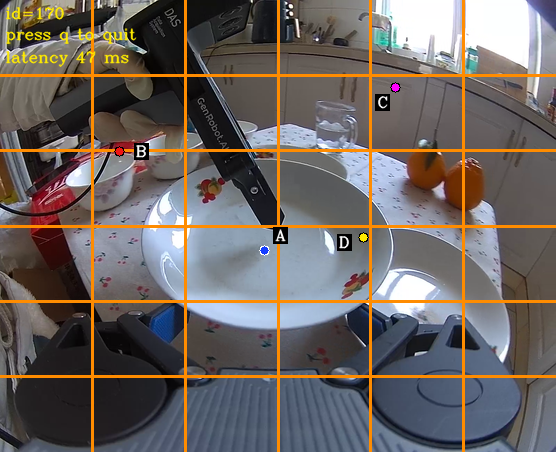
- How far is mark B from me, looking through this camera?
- 58 cm
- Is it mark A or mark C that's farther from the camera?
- mark C
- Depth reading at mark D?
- 16 cm
